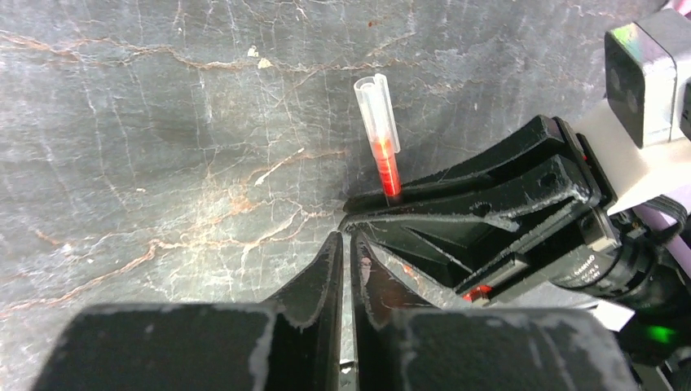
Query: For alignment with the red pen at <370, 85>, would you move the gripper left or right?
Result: right
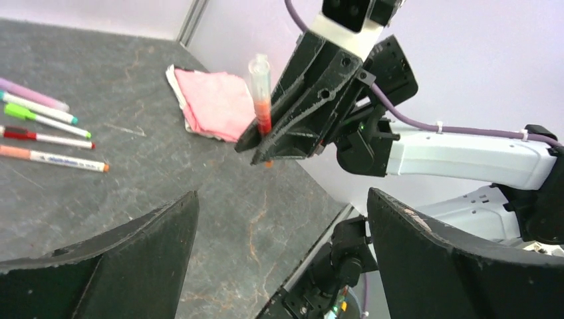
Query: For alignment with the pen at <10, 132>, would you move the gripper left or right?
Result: left
